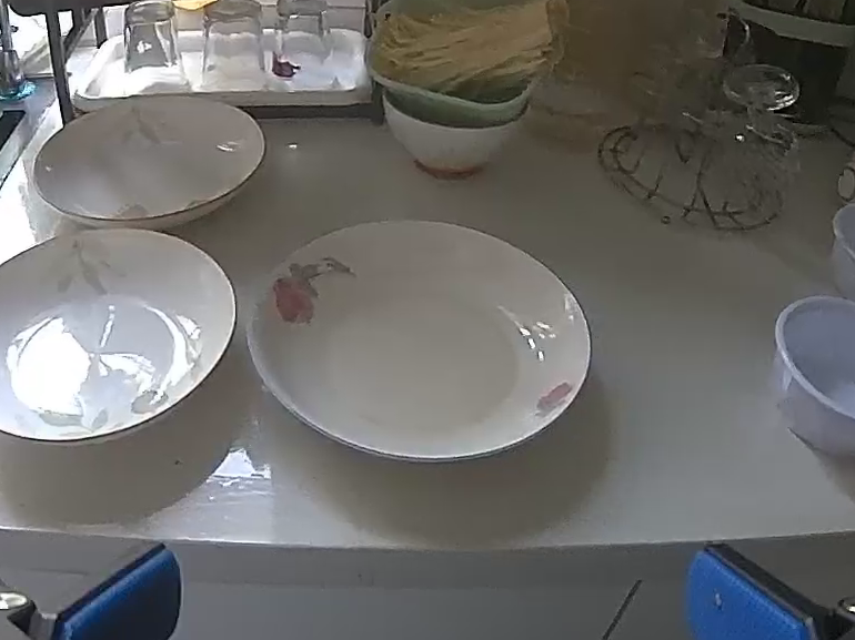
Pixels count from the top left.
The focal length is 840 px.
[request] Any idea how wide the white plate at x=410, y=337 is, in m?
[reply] 0.199 meters
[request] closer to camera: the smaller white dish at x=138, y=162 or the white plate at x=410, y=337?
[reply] the white plate
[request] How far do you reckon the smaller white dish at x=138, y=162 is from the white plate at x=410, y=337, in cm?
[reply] 29.9 centimeters
